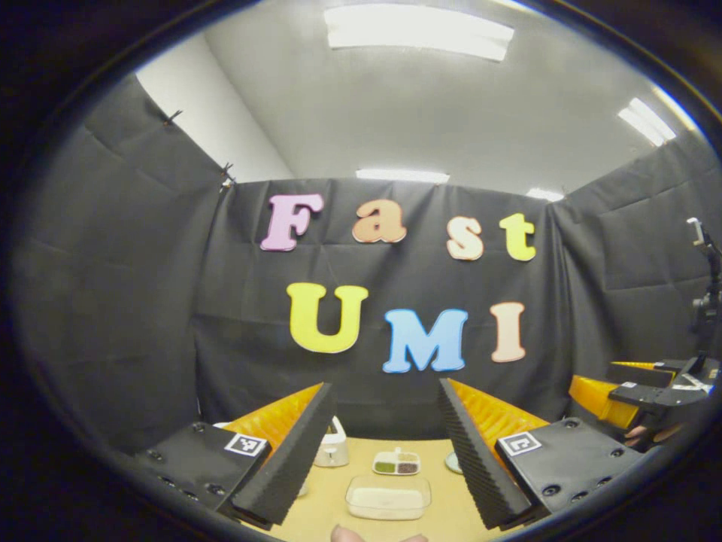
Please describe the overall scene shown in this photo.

This is a wide-angle view of a light-coloured tabletop enclosed by black fabric, with colourful letters spelling "Fast UMI" on the back. A pair of black and orange gripper jaws reaches in from the lower edge, and another similar device is visible at the right. A clear dish, a small divided tray and a few other items rest on the table beneath ceiling lights.

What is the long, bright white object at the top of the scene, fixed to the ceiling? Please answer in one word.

Light

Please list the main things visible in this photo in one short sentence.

The photo shows colourful letters on a black curtain, a clear rectangular dish, a small divided tray, a white object, gripper jaws and ceiling lights.

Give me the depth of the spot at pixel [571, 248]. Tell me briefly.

About 0.758 m from the camera.

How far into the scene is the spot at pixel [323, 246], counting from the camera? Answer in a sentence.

I'd estimate 1.128 m.

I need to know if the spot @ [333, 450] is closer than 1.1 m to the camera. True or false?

True

